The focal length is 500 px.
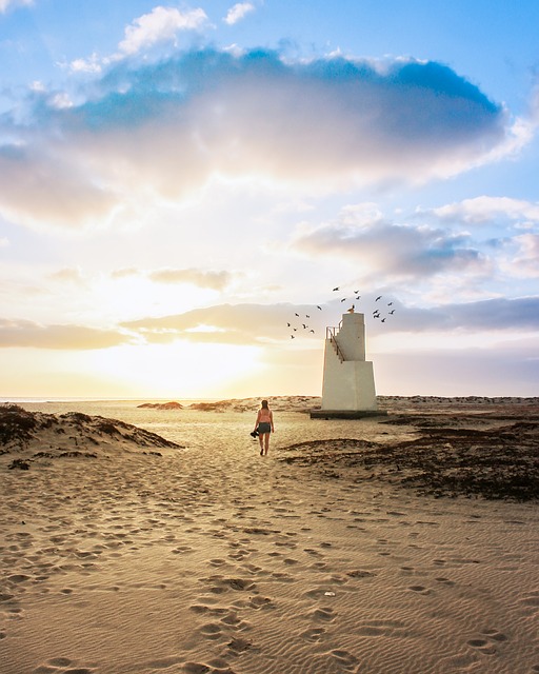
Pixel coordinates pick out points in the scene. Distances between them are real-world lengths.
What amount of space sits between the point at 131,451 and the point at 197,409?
148 ft

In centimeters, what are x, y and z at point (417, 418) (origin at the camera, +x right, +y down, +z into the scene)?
(1169, 645, 3938)

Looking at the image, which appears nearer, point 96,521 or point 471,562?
point 471,562

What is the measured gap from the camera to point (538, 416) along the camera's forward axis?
43031 mm

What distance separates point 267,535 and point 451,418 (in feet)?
113

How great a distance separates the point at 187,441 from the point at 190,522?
15890 mm

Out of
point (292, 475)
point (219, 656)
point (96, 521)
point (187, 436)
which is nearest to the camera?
point (219, 656)

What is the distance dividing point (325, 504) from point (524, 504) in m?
4.11

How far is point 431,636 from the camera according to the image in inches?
180

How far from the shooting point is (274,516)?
9.30 m

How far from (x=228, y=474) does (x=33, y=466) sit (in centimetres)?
570

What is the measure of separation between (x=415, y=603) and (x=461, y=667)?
1.17 m

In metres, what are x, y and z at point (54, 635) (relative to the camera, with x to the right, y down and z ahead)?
(-2.00, 2.77, 4.62)

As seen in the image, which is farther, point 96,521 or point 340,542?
point 96,521

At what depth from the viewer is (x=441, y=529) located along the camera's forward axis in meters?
8.41

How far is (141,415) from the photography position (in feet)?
156

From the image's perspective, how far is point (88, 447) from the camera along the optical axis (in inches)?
683

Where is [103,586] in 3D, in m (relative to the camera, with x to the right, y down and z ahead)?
(-1.94, 2.91, 5.82)

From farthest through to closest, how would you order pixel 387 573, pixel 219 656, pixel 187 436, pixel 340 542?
1. pixel 187 436
2. pixel 340 542
3. pixel 387 573
4. pixel 219 656

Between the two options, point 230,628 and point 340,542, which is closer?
point 230,628

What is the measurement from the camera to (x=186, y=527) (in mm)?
8562

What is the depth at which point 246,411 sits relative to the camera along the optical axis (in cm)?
5766

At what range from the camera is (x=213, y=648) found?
14.3ft
